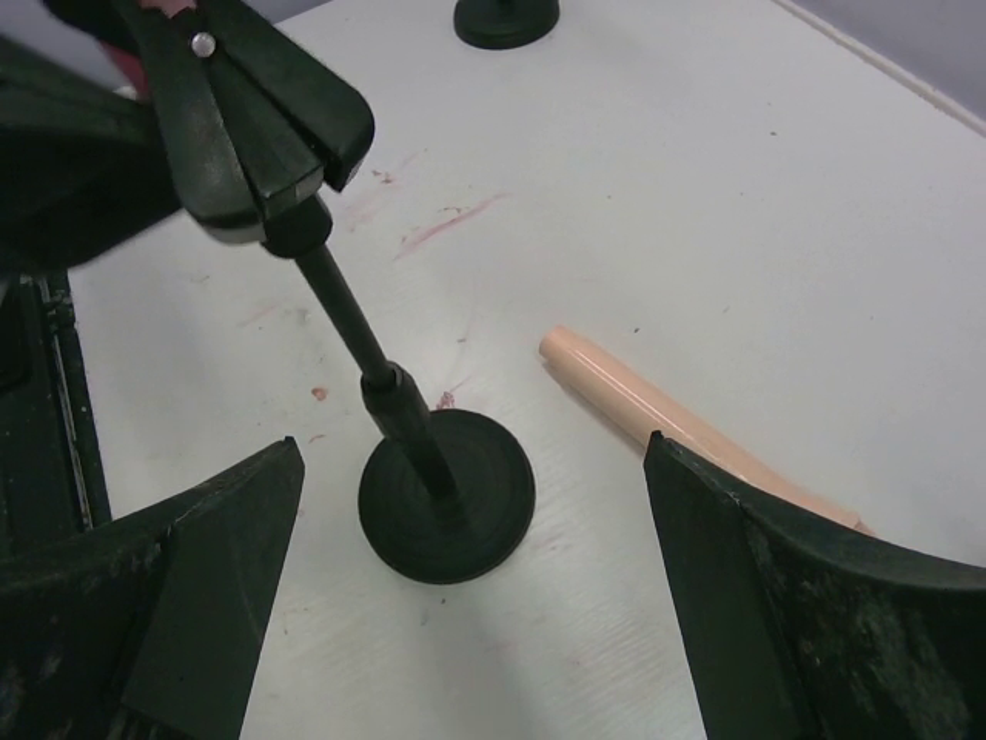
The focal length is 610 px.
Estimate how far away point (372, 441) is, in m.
0.41
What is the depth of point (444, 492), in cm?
36.2
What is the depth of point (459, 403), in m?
0.41
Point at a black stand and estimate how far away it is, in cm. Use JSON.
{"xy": [487, 23], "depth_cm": 60.3}
